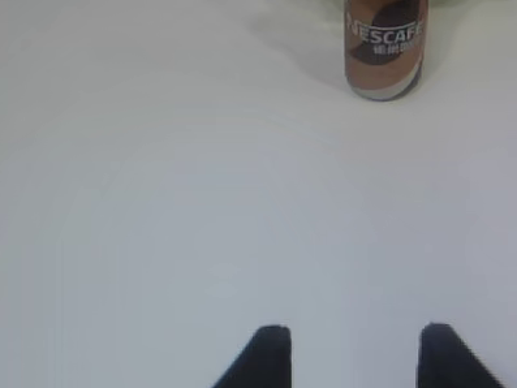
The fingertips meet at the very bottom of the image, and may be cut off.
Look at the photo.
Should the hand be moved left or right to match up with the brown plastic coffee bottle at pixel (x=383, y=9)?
Right.
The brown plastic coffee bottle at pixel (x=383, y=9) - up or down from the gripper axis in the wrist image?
Up.
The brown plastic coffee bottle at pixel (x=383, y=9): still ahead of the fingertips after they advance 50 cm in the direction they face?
No.
